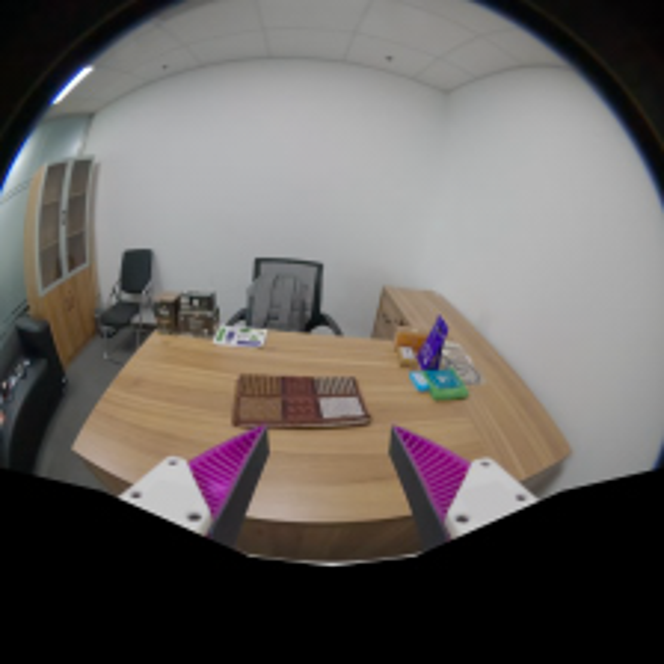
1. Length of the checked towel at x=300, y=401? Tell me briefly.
End to end, the checked towel at x=300, y=401 spans about 34.6 cm.
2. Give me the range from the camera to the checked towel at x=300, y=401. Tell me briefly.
The z-distance from the camera to the checked towel at x=300, y=401 is 67.0 cm.
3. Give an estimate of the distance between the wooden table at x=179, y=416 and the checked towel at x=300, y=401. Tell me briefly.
The wooden table at x=179, y=416 and the checked towel at x=300, y=401 are 33.0 cm apart.
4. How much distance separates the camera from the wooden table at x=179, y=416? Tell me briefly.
Along the camera's viewing axis, the wooden table at x=179, y=416 is 55.2 cm out.
